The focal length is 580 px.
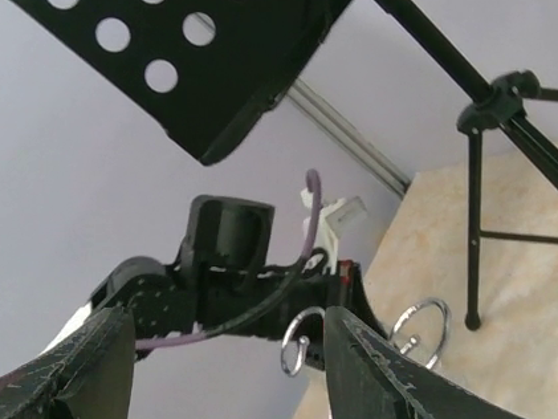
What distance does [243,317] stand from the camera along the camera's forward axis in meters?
0.478

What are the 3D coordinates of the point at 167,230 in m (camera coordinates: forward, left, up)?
(0.904, 0.179, -0.033)

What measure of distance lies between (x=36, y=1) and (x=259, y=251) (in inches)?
9.84

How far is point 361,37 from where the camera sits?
2.898 ft

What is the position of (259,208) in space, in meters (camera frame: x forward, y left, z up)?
(0.477, 0.018, 0.000)

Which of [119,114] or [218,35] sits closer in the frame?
[218,35]

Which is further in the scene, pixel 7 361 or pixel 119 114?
pixel 119 114

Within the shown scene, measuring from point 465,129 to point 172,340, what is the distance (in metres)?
0.326

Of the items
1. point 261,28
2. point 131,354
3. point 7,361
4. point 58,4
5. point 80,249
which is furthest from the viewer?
point 80,249

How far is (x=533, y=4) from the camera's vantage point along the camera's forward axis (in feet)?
2.297

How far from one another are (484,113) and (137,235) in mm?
559

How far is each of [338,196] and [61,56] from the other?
0.535 meters

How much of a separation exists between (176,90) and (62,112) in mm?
501

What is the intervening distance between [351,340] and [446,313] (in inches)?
28.09

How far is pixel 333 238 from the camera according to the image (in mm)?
509

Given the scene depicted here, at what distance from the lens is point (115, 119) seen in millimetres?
881

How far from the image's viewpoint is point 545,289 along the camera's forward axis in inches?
27.49

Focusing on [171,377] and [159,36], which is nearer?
[159,36]

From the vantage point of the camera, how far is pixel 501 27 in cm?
74.8

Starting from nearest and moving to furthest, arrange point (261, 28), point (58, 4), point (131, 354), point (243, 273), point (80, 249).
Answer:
point (131, 354), point (58, 4), point (261, 28), point (243, 273), point (80, 249)

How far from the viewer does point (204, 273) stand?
1.570 feet

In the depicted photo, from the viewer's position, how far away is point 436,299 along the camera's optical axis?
83.3 centimetres

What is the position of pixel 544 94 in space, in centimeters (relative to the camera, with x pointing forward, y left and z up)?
(55.8, -24.7, 10.6)
